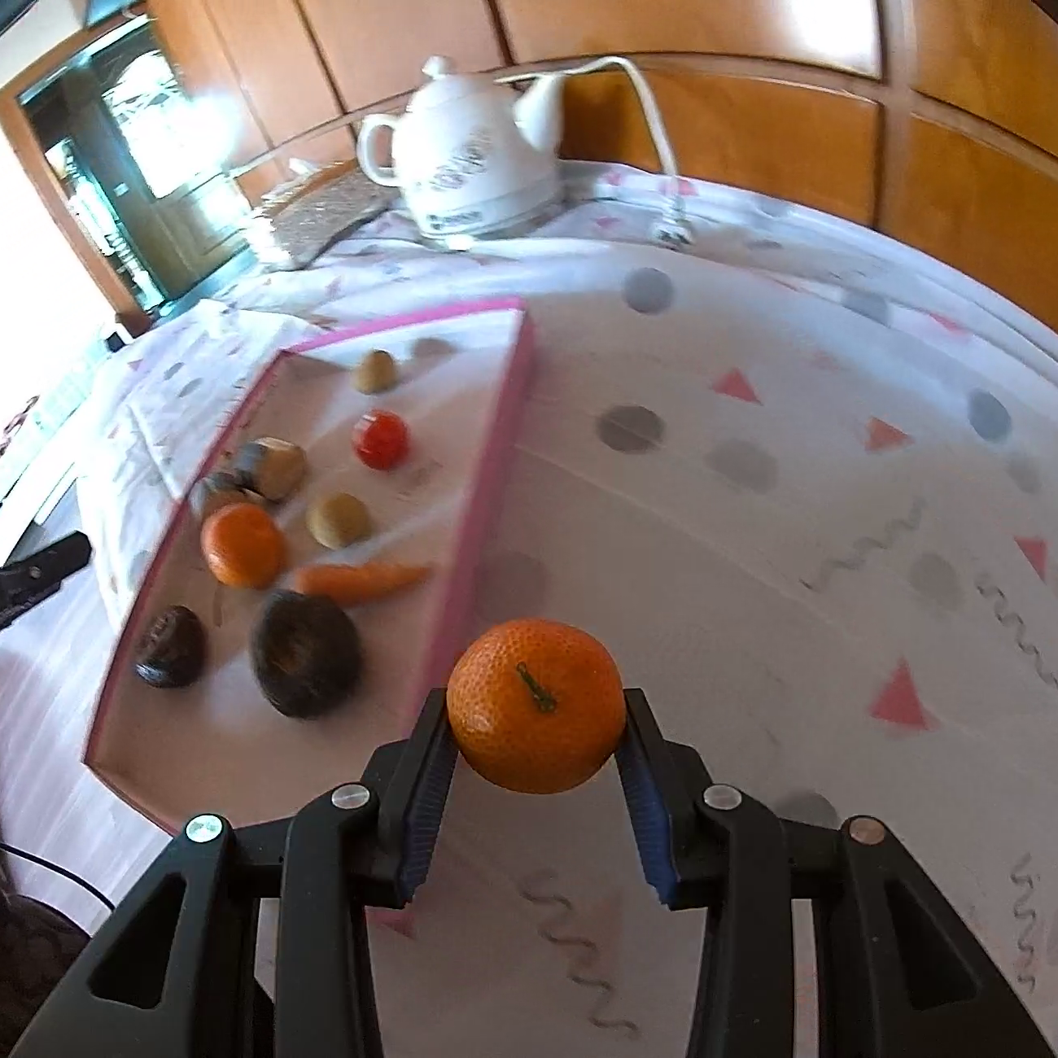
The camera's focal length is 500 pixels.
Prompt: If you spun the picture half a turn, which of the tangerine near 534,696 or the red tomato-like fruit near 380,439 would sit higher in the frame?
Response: the tangerine

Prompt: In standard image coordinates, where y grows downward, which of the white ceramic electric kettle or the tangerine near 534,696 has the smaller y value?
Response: the white ceramic electric kettle

